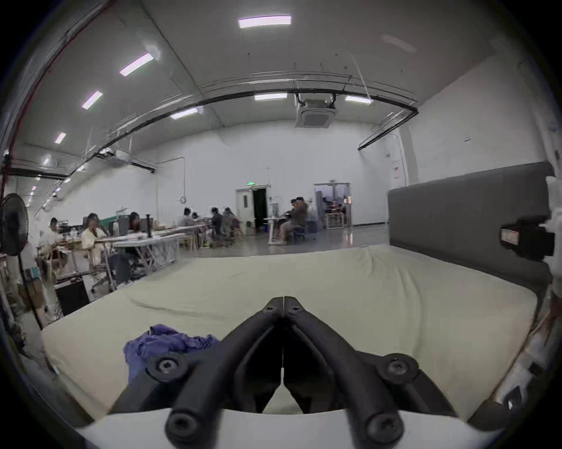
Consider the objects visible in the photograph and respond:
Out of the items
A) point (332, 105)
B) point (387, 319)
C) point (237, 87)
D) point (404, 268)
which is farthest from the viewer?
point (237, 87)

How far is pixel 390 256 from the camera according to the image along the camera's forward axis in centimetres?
101.6

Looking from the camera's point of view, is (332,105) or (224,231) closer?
(332,105)

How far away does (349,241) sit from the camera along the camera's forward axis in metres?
4.423

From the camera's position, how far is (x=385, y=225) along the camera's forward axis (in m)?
6.918

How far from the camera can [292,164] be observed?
7.131m

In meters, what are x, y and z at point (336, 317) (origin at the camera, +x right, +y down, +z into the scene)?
(0.181, 0.306, 0.475)

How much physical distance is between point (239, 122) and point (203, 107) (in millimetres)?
2343

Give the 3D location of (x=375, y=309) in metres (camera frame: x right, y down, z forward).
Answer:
(0.331, 0.295, 0.475)

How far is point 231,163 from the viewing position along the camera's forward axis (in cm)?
708.0

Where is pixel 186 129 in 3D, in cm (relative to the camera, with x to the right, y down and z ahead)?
(-451.3, -457.4, 630.5)

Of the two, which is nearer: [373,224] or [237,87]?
[237,87]

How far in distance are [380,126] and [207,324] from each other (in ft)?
33.288

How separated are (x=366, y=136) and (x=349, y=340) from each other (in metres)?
9.191

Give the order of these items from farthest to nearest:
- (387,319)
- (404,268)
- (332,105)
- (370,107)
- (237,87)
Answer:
1. (370,107)
2. (237,87)
3. (332,105)
4. (404,268)
5. (387,319)

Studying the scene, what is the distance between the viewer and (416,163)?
19.149ft

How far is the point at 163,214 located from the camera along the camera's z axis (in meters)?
7.069

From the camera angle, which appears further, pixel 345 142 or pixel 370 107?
pixel 345 142

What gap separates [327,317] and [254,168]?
7349mm

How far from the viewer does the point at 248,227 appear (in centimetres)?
713.8

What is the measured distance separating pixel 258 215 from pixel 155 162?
643.4cm

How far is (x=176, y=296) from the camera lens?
0.652 m

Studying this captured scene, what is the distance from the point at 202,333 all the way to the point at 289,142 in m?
7.853
